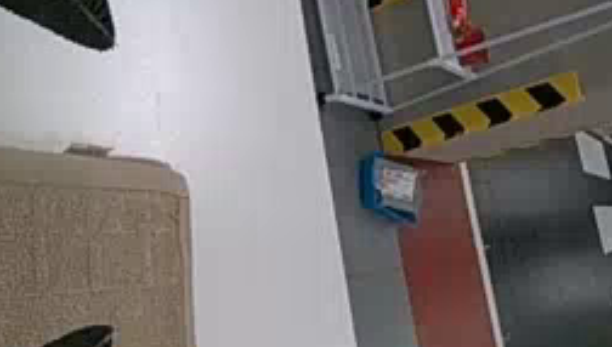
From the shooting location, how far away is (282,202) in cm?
41.6

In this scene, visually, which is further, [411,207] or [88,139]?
[411,207]

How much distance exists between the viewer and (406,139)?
2.185 metres

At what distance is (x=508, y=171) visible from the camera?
3604mm

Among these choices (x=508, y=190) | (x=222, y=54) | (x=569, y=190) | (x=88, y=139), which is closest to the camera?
(x=88, y=139)

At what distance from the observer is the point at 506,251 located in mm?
3191

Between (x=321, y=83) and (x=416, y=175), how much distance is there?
51.9 centimetres

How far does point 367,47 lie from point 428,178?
726mm

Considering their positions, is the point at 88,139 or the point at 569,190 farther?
the point at 569,190

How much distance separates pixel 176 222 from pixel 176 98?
0.093m

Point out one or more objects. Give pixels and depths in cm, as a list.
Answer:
- towel [42, 263]: 25.6 cm

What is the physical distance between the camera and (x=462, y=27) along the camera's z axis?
1.807 meters

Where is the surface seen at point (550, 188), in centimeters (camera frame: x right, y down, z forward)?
(211.8, 12.7, 447.2)

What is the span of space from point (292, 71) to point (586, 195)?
609.2 cm

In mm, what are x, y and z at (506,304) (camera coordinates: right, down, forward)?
(1160, 760, 2975)

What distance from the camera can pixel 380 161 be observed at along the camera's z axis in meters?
2.033

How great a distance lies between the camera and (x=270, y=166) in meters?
0.417

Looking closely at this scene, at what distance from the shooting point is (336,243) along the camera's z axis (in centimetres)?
45.3
